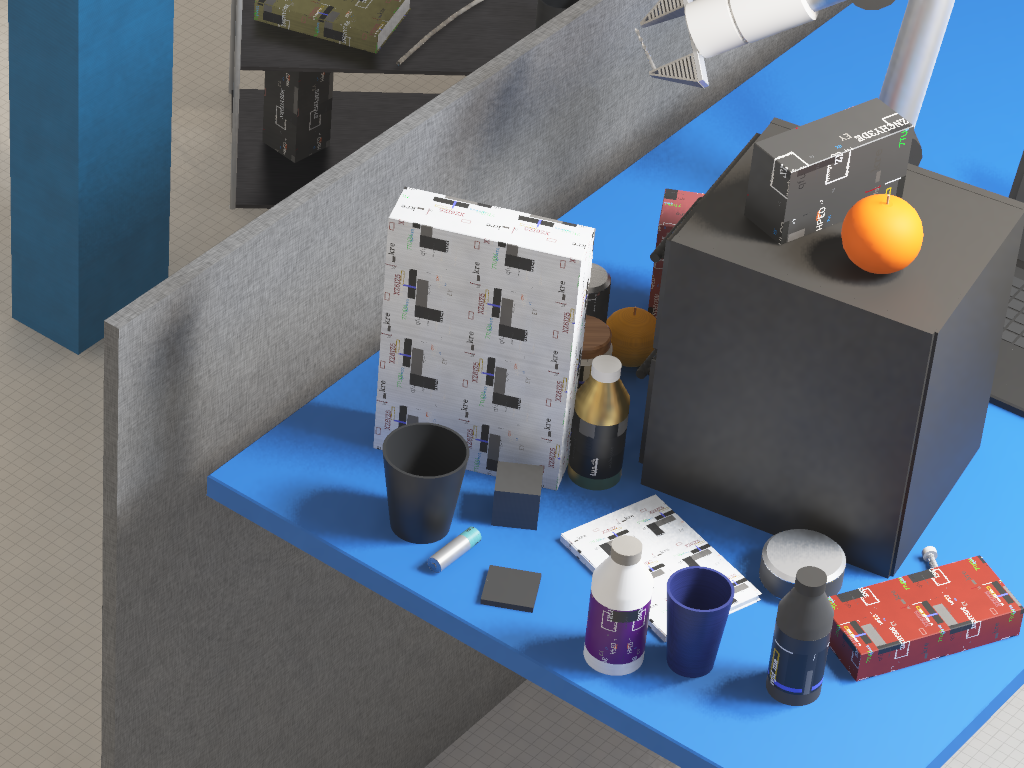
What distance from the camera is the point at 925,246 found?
12.126 ft

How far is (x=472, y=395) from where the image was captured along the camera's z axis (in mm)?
3803

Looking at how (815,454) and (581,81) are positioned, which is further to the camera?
(581,81)

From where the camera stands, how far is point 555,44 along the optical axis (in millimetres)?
4286

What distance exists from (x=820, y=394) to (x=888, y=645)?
10.14 inches

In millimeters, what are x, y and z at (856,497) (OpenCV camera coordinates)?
(346, 114, 3741)

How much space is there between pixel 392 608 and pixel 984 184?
0.896m

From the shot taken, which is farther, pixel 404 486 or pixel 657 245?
pixel 657 245

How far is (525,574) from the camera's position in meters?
3.735

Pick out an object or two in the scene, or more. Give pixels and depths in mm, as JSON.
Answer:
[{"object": "box", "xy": [483, 328], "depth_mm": 3747}, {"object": "tile", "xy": [511, 588], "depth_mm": 3717}]

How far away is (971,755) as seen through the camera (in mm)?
4949

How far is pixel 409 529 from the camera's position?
12.324 ft

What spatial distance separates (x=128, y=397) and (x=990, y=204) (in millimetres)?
908

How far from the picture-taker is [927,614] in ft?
12.096

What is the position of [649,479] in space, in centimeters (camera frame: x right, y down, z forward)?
(14.3, 9.9, 385.9)

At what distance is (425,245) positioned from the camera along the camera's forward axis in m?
3.704

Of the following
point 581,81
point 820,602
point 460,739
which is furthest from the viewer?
point 460,739

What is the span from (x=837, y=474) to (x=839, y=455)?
0.024m
